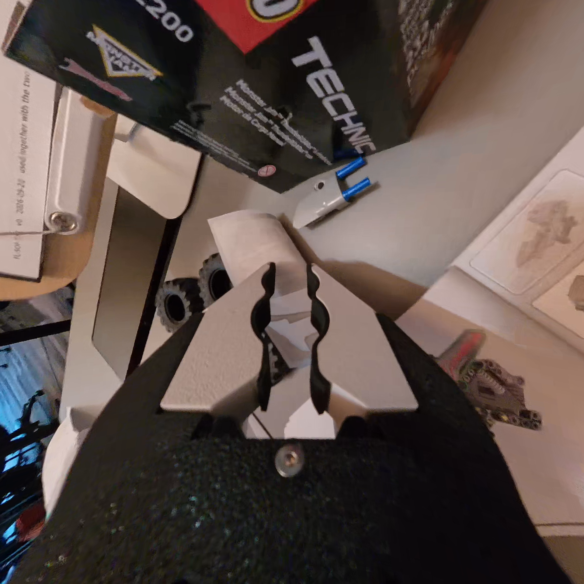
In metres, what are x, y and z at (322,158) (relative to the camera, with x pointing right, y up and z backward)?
(0.018, 0.080, -0.147)

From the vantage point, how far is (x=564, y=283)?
0.118 metres

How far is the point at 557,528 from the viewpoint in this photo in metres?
0.128

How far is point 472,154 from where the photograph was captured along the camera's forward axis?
0.423 ft

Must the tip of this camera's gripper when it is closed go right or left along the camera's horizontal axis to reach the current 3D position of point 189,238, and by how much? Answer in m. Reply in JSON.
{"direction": "left", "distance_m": 0.102}

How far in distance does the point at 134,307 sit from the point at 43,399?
3812mm

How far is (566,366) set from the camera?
4.23 inches

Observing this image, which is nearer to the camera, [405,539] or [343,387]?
[405,539]

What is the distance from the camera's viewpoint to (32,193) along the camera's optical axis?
0.132 m

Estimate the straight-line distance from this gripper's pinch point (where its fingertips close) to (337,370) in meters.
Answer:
0.089

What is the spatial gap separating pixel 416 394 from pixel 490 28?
176mm

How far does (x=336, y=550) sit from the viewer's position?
3.9 cm

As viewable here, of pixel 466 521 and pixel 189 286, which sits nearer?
pixel 466 521

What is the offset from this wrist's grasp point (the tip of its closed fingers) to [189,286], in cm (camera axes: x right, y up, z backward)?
(-9.5, -0.9, -7.3)

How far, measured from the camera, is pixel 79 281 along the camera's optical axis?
0.370 m

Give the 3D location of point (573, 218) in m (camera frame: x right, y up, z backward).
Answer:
(0.131, 0.034, -0.114)

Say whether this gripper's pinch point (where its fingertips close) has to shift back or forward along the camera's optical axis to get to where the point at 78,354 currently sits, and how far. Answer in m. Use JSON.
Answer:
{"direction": "forward", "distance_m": 0.257}

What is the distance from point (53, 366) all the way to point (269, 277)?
11.641 feet

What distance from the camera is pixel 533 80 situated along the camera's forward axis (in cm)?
11.5

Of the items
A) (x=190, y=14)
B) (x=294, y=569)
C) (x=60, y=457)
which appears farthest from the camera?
(x=60, y=457)

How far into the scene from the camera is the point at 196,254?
242mm

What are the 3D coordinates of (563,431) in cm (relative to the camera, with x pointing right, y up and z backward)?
(12.0, -6.1, -10.8)

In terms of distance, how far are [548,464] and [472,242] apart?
11.5 centimetres

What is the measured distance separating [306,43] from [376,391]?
102mm

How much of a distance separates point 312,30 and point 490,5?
122 mm

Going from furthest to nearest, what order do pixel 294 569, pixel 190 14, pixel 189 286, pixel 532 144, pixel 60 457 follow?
pixel 60 457 → pixel 189 286 → pixel 532 144 → pixel 190 14 → pixel 294 569

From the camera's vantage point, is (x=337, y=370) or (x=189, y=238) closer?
(x=337, y=370)
